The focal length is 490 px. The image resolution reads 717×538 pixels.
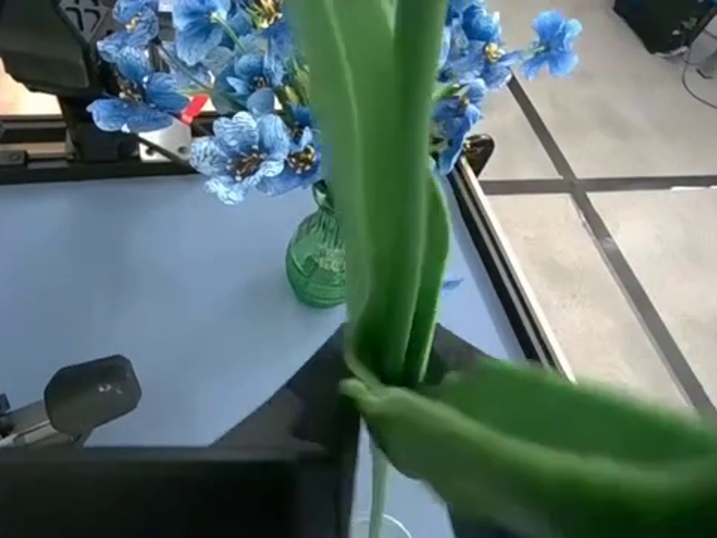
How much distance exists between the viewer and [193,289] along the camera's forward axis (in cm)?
43.5

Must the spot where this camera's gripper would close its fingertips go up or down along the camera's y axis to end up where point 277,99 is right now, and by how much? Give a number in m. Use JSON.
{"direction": "up", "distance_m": 0.079}

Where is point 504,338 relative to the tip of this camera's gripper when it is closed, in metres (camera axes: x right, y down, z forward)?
(0.131, 0.050, 0.363)

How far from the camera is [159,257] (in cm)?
44.5

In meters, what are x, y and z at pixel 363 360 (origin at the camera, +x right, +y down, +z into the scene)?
(0.001, 0.016, 0.087)

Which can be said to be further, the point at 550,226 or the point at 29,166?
the point at 550,226

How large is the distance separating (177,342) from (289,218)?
6.60 inches

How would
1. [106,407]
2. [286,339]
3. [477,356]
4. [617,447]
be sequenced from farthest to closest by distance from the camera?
[286,339] → [106,407] → [477,356] → [617,447]

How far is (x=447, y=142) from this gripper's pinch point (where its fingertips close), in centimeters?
12.7

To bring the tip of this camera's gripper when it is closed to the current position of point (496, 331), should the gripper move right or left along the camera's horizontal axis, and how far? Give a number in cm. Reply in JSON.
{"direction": "right", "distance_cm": 12.5}

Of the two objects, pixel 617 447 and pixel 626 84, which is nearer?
pixel 617 447

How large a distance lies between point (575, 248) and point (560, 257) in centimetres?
9.1

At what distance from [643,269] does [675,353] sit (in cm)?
32.5

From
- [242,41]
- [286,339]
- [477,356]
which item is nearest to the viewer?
[477,356]

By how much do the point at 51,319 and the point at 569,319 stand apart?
1.496 metres

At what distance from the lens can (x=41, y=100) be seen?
50.3 cm

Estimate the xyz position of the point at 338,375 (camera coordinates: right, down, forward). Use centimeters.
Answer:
(-0.3, 1.7, 7.8)

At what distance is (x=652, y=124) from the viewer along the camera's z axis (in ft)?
7.540

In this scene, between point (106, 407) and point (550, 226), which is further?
point (550, 226)

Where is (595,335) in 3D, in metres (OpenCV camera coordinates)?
(0.752, 0.211, 1.543)

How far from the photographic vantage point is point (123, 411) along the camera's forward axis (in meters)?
0.257

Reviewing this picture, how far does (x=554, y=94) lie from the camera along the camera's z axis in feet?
7.467

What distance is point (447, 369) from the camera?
8.2 centimetres

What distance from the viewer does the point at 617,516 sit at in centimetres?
4.1

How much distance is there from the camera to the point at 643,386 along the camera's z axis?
4.835ft

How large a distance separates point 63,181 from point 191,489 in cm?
52.7

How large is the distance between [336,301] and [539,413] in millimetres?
364
